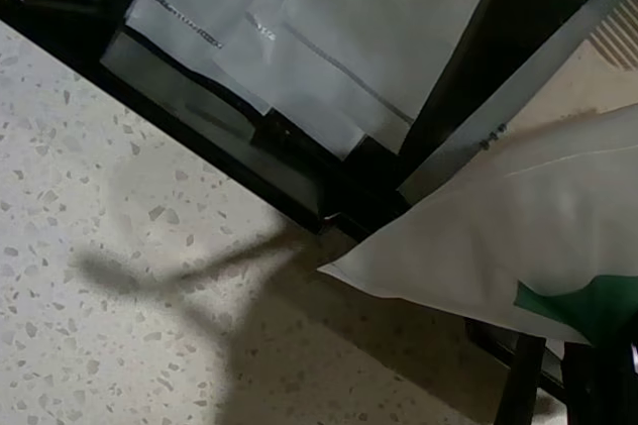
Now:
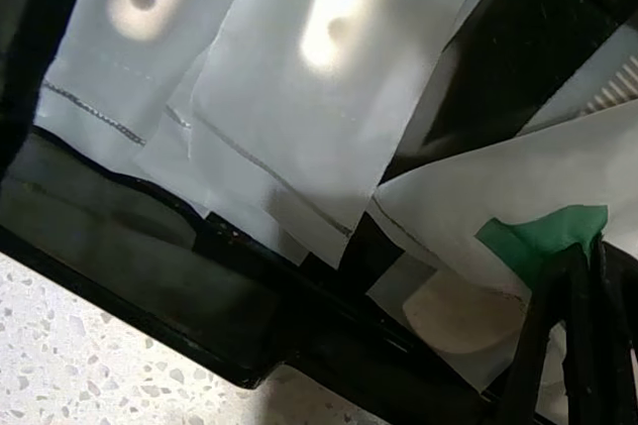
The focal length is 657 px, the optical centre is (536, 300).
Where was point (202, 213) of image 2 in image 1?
[262, 111]
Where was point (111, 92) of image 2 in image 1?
out of view
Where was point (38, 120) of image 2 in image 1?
[130, 21]
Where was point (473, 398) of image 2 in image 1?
hidden
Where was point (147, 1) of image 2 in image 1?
out of view
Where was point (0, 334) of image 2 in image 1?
[51, 229]
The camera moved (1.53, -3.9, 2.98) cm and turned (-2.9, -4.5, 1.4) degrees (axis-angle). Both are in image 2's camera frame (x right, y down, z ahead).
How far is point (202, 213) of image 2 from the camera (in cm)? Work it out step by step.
Same point in image 1: (262, 111)
Lens distortion: small
Corrected for the turn = (262, 111) rotated by (2.9, 4.5, -1.4) degrees = (312, 87)
Shift in y = 87 - 213 = -126 px
Pixels from centre = 87 - 300 = -213 px
Depth = (focal length * move down - pixels from centre * move ahead) / shift = (657 * (-3.9) - (-213) * 2.98) / (-126) = (-2562.3 - (-634.74)) / (-126) = -1927.56 / (-126) = 15.3 cm
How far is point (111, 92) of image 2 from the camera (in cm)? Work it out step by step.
Same point in image 1: out of view, so can't triangulate
Depth by eye ~ 13.8 cm
